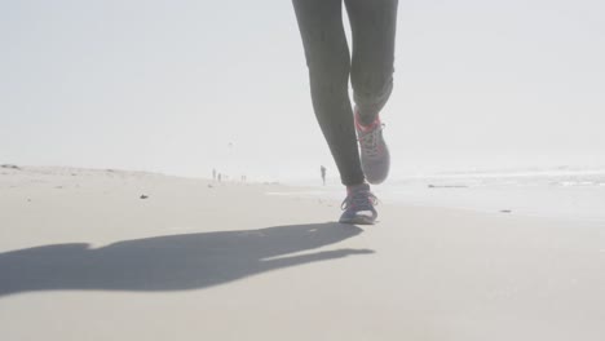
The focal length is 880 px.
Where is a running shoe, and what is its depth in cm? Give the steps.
Location: (372, 150)
Endpoints: (356, 109), (379, 182)
Apparent span = sqrt((379 - 356)**2 + (182 - 109)**2) = 77 px
Actual span ~ 22.0 cm
Depth = focal length * actual span / apparent span = 880 * 22.0 / 77 = 251.4 cm
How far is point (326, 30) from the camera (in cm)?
220.1
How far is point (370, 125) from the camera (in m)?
2.468
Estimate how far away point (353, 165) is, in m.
2.343
